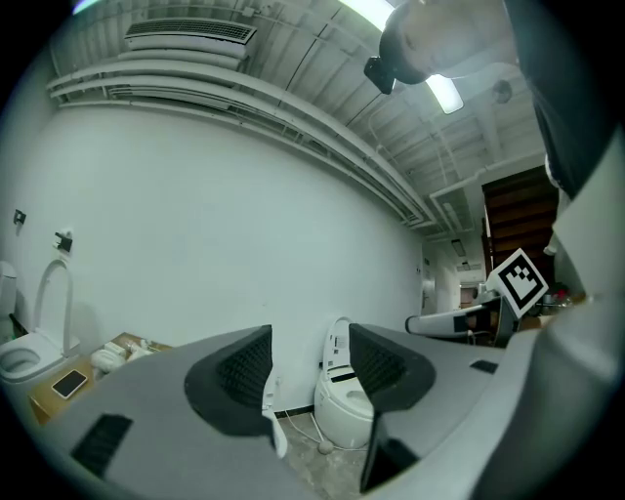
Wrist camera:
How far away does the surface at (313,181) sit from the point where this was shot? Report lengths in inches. 56.9 in
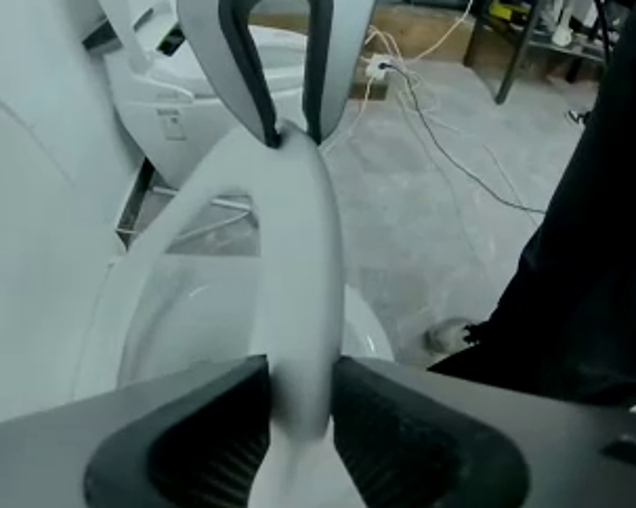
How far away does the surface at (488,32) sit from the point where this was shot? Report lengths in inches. 57.2 in
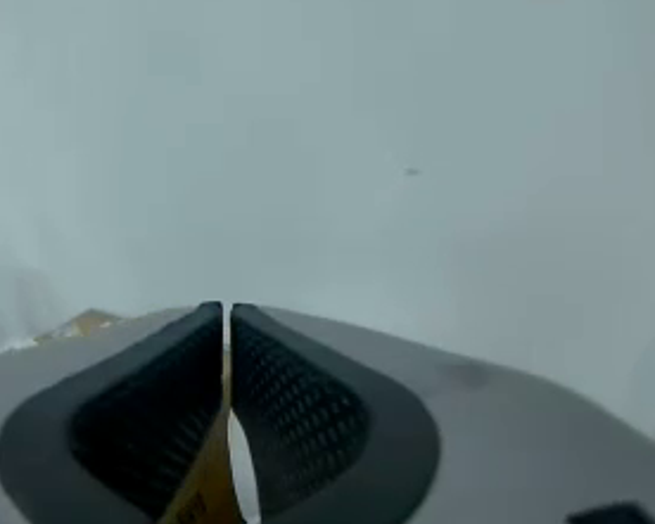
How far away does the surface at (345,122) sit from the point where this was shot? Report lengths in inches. 23.9 in
